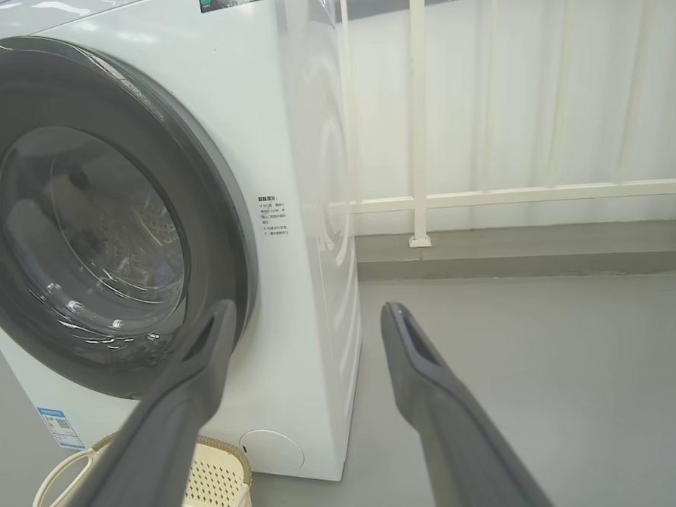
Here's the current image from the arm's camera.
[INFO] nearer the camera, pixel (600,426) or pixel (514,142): pixel (600,426)
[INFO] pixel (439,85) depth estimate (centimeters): 104.1
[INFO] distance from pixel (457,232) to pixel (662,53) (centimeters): 66.7
